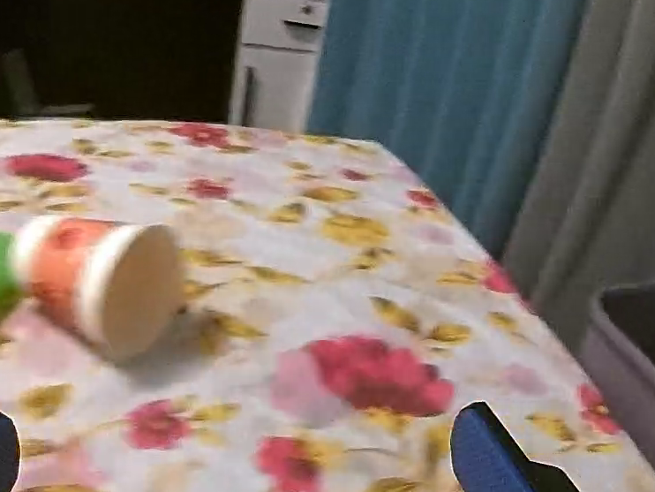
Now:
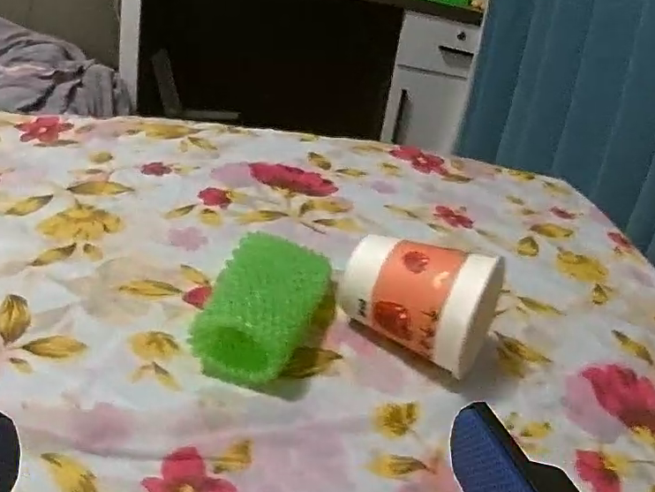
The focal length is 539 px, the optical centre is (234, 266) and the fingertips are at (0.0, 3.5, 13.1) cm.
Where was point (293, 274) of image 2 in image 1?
out of view
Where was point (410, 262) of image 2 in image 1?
[60, 240]
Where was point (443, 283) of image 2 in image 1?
[77, 259]
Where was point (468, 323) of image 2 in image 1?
[100, 300]
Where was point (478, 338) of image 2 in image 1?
[158, 315]
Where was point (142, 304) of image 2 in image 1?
out of view
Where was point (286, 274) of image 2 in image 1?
out of view
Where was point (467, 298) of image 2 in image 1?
[97, 273]
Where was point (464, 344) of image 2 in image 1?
[104, 322]
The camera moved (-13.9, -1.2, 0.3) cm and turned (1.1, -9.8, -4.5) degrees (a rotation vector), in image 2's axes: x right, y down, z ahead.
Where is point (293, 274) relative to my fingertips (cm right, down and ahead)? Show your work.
Match in image 1: out of view, so can't triangulate
Depth by eye ≈ 31.8 cm
Right of the camera = (x - centre x) * depth / focal length = (293 - 234) * 31.8 / 539 = 3.5 cm
Down from the camera = (y - centre y) * depth / focal length = (274 - 266) * 31.8 / 539 = 0.5 cm
Offset = (right, down, depth) - fingertips = (3.5, 0.5, 31.8) - (0.0, 3.5, 13.1) = (3.5, -3.0, 18.7) cm
If I closed now, would that point be between the fingertips? no
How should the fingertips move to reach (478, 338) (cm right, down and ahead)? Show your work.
Match in image 1: (158, 315)
Lens distortion: too large to triangulate
Depth by eye ≈ 27.9 cm
Right of the camera ≈ 13.7 cm
Down from the camera ≈ 4.1 cm
Offset = (right, down, depth) - fingertips = (13.7, 4.1, 27.9) - (0.0, 3.5, 13.1) = (13.7, 0.6, 14.8) cm
If I closed now, would that point be between the fingertips? no
